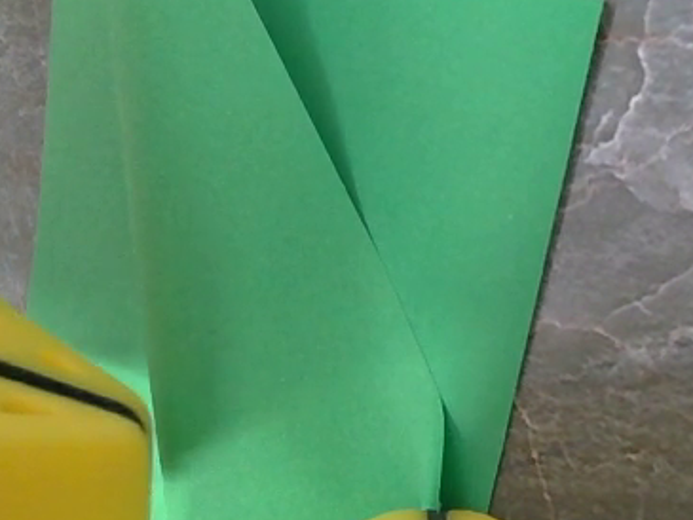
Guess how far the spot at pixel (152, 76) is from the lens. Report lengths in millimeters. It's 106 mm away.
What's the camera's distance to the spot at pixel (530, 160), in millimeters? 80 mm, roughly.
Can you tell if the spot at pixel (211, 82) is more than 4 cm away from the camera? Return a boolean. true
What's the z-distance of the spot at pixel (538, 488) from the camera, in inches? About 3.3 in from the camera.
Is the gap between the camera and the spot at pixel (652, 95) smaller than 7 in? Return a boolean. true
